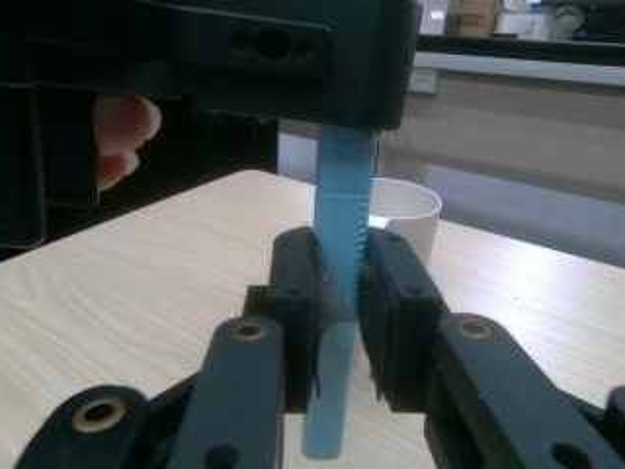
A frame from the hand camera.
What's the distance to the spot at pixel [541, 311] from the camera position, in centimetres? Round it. 35 cm or so.
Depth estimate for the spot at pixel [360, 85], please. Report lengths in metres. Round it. 0.07 m, roughly.
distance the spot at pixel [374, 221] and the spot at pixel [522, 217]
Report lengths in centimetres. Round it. Around 211 cm, point to point.
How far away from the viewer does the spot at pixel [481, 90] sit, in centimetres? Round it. It's 148 cm away.
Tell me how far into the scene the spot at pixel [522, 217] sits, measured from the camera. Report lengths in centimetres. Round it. Maybe 212 cm.
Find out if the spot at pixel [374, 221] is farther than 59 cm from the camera No
